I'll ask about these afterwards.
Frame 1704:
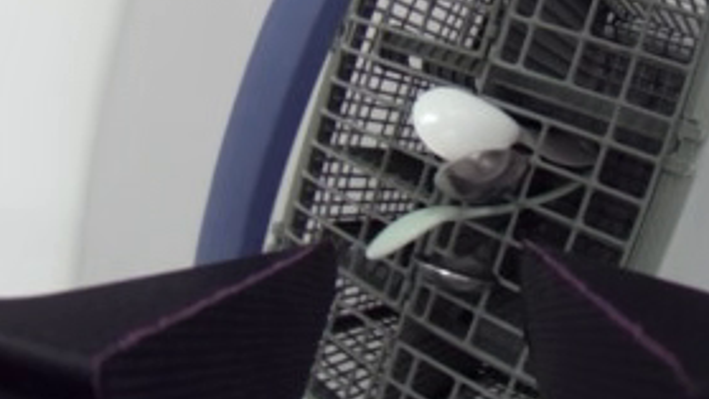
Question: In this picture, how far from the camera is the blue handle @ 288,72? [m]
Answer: 0.121 m

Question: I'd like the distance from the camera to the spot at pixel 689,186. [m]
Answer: 0.252 m

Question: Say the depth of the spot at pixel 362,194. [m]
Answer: 0.245 m

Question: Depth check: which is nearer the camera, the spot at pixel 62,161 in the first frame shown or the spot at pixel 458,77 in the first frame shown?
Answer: The spot at pixel 458,77 in the first frame shown

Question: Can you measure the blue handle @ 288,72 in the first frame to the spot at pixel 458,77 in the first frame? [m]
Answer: 0.104 m

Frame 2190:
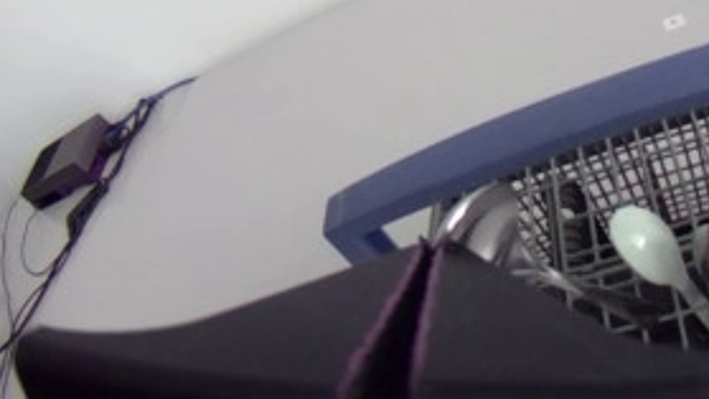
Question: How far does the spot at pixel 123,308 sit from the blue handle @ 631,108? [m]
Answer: 0.653 m

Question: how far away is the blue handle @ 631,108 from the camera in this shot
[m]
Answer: 0.139 m

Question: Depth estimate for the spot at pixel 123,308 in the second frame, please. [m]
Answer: 0.661 m

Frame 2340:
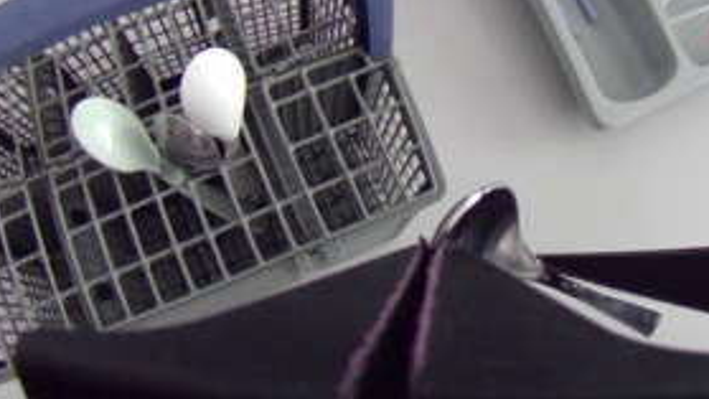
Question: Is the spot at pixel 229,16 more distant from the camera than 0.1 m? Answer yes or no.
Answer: Yes

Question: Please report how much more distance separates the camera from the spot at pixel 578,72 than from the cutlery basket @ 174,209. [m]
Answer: 0.108 m

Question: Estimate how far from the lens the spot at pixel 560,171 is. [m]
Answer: 0.358 m

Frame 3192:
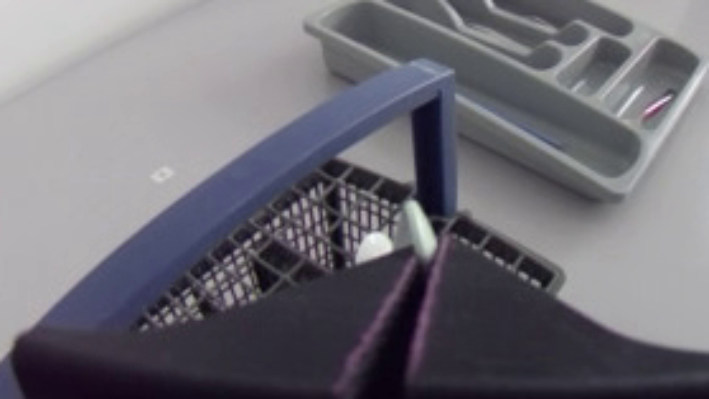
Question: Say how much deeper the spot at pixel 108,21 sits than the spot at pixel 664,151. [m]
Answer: 0.188 m

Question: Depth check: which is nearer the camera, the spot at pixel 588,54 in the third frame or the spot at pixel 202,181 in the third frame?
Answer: The spot at pixel 202,181 in the third frame

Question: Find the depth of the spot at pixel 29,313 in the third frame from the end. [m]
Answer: 0.824 m

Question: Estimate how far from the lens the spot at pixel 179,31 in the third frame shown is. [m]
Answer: 0.241 m

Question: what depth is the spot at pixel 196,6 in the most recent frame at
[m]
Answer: 0.742 m

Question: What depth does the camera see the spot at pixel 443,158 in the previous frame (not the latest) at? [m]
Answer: 0.356 m

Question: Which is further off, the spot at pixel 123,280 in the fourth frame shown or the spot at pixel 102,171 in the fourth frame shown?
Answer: The spot at pixel 102,171 in the fourth frame shown

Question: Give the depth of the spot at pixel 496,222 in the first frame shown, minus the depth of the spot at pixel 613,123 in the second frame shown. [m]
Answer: 0.052 m

